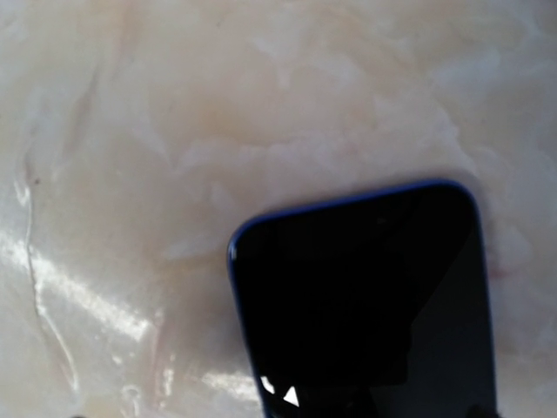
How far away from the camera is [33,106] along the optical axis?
122 mm

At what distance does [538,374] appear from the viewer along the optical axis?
134 millimetres

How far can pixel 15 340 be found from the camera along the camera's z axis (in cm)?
12.9

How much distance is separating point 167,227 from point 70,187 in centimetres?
3.2

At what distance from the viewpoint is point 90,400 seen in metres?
0.131

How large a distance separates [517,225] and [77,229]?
5.32 inches

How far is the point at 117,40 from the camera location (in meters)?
0.121

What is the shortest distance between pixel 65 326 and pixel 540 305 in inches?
6.02

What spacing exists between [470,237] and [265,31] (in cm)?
8.2

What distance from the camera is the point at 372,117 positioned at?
0.409 ft

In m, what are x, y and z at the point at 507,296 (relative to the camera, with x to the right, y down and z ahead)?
(0.075, 0.028, 0.131)

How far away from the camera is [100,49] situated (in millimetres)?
121

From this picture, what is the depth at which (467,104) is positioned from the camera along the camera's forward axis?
0.410 ft

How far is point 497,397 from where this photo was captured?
0.135m

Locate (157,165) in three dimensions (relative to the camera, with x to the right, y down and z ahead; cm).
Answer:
(-3.4, -1.2, 12.5)

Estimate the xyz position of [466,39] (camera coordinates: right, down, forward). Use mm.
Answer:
(58, -51, 123)

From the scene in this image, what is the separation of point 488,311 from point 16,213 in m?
0.145

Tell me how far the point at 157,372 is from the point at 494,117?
0.130m
